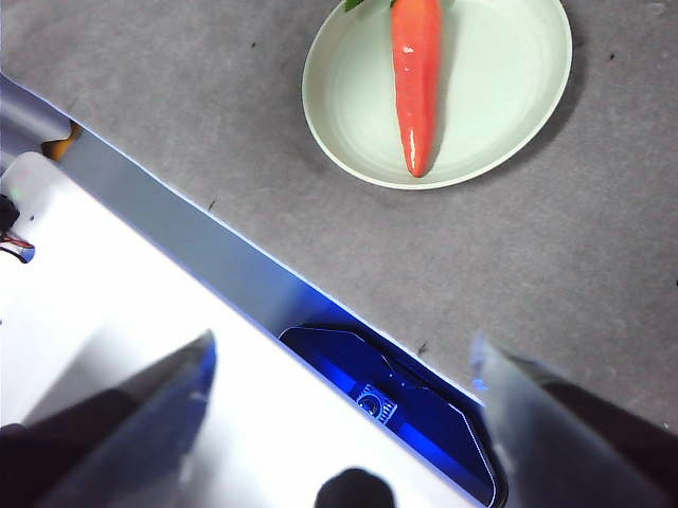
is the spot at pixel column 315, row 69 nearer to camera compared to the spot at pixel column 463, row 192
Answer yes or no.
no
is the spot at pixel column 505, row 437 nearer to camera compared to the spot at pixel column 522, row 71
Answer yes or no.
yes
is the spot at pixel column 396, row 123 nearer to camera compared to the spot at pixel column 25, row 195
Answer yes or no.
yes
